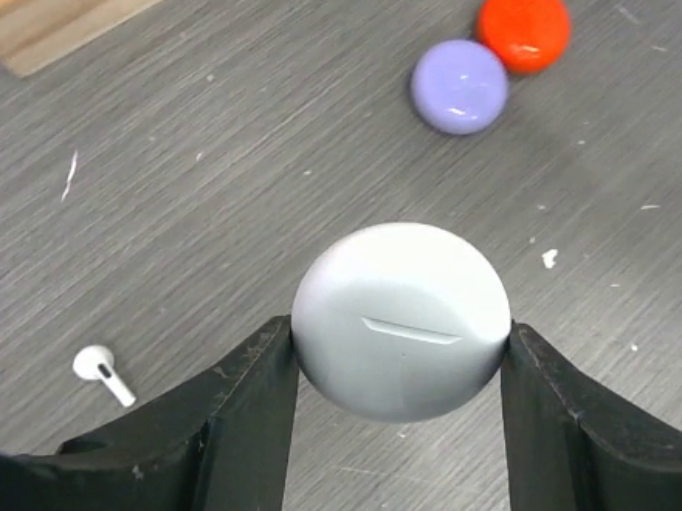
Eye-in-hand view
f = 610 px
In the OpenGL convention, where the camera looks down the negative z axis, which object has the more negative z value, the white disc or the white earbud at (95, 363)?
The white earbud
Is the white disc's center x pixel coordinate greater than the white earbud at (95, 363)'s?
Yes
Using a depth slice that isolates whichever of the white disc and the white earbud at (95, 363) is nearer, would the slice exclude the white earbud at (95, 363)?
Yes
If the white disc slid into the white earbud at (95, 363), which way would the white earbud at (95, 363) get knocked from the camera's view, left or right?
Left
